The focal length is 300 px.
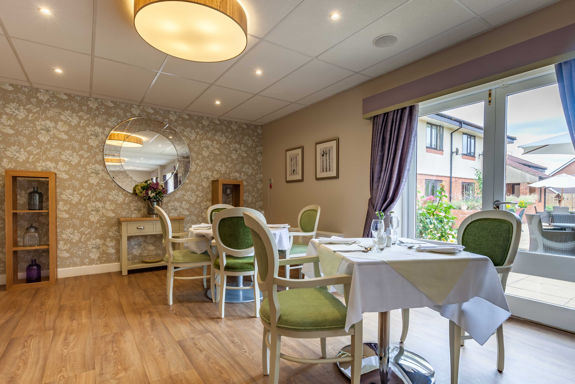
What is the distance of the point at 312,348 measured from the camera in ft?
7.14

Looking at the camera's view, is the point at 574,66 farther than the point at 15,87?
No

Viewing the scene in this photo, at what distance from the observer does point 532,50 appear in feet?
7.61

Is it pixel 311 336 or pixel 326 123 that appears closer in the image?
pixel 311 336

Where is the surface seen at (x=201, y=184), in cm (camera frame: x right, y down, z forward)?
(-152, -13, 529)

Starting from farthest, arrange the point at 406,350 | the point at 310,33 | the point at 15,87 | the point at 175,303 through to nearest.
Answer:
the point at 15,87 → the point at 175,303 → the point at 310,33 → the point at 406,350

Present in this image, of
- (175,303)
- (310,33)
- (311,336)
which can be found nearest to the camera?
(311,336)

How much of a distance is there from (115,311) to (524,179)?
3.97m

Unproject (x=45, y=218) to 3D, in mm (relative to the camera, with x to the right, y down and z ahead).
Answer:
(-3316, 362, 4090)

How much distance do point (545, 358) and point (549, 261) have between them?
0.83 metres

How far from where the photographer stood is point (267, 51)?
9.73 feet

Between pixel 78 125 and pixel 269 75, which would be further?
pixel 78 125

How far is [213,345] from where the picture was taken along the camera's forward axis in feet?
7.39

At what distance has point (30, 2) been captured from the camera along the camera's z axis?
2223 millimetres

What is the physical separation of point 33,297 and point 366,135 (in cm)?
427

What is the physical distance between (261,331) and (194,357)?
1.95 ft

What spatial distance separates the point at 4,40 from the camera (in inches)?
107

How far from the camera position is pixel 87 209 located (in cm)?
434

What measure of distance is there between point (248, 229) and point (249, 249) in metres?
0.19

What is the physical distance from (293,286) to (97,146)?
424 centimetres

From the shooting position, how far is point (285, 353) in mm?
2143

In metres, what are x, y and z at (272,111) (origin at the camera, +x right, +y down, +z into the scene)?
(-0.25, -1.35, 5.04)

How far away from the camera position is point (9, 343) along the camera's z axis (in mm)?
2250
